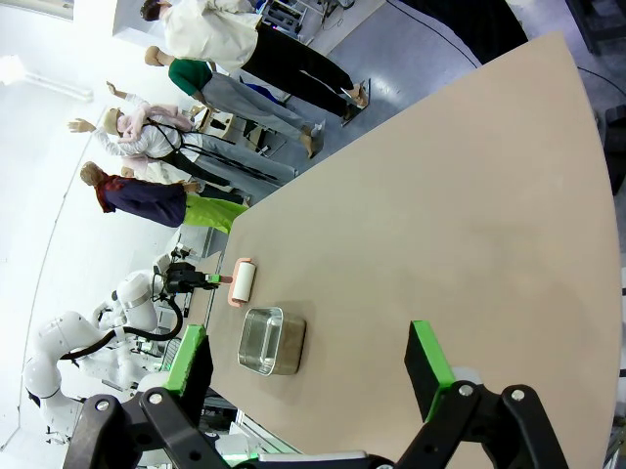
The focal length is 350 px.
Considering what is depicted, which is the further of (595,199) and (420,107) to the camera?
(420,107)

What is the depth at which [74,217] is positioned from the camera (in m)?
3.065

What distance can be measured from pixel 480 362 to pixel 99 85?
4.295 m

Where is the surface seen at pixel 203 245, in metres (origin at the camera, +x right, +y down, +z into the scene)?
(-1.271, 0.057, 3.954)

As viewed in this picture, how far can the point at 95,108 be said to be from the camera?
3.231 metres

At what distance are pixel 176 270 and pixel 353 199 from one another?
61.6cm

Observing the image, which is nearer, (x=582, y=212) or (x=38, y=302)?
(x=582, y=212)

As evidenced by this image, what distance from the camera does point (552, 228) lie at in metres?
0.302

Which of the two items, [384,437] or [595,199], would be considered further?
[384,437]

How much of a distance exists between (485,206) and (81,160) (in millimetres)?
3919

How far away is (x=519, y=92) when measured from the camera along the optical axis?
377 mm

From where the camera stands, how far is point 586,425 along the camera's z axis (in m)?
0.206

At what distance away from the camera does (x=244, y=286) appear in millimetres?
914

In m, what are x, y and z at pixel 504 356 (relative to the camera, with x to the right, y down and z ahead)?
(0.189, 0.115, 0.306)

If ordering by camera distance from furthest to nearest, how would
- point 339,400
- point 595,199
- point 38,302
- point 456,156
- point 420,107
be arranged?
1. point 38,302
2. point 420,107
3. point 339,400
4. point 456,156
5. point 595,199

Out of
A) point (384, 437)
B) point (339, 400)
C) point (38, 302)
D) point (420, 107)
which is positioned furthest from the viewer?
point (38, 302)

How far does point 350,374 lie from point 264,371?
0.685ft

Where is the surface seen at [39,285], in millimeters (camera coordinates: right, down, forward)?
(-2761, 453, 2787)

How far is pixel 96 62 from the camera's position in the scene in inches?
117.11

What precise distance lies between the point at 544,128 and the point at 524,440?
38.2 centimetres

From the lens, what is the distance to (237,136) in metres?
4.037

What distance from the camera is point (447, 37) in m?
1.824

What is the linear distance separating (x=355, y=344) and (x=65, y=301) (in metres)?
3.564
